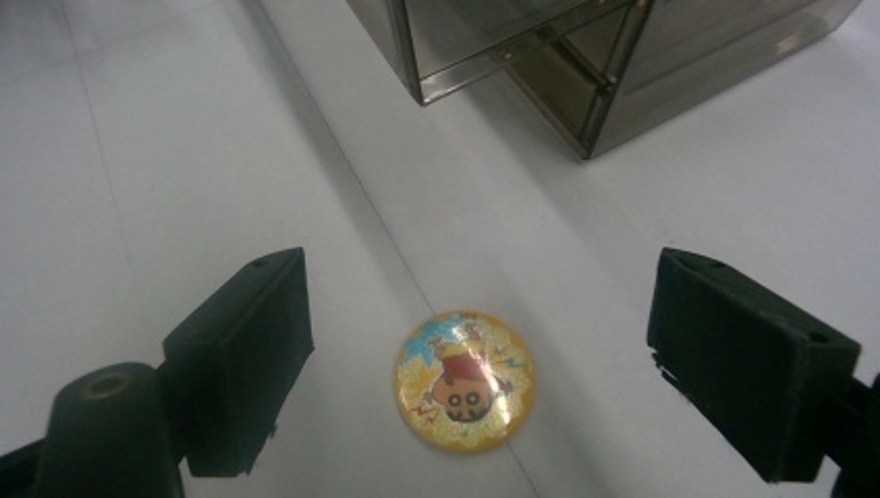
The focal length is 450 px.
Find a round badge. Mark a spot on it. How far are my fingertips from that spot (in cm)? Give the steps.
Where the fingertips would meet: at (474, 274), depth ≈ 11.2 cm
Round badge: at (465, 376), depth ≈ 14.2 cm
Ahead = object depth - fingertip depth = 14.2 - 11.2 = 3.0 cm
Right of the fingertips ≈ 0.0 cm
Down from the fingertips ≈ 3.4 cm
Straight-line distance = sqrt(ahead^2 + right^2 + down^2) = sqrt(3.0^2 + 0.0^2 + 3.4^2) = 4.5 cm
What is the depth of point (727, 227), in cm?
16.3
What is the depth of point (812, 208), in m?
0.16
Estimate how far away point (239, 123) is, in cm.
19.8
